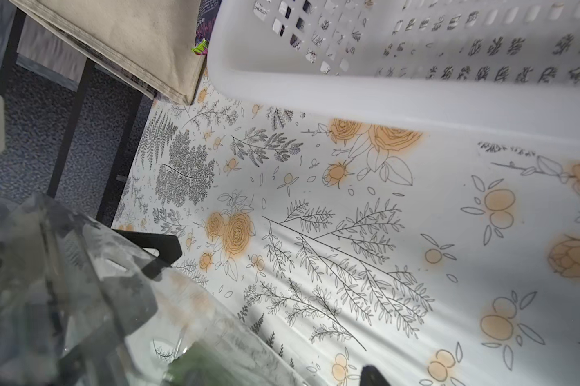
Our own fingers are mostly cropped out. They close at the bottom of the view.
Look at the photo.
The gripper's remaining advance to be level with the white basket @ (566, 41) is 97 mm.
The lateral shift required before the jaws line up with the white basket @ (566, 41) is 141 mm right.
To point right at the white basket @ (566, 41), the image-frame shift for the gripper is up.
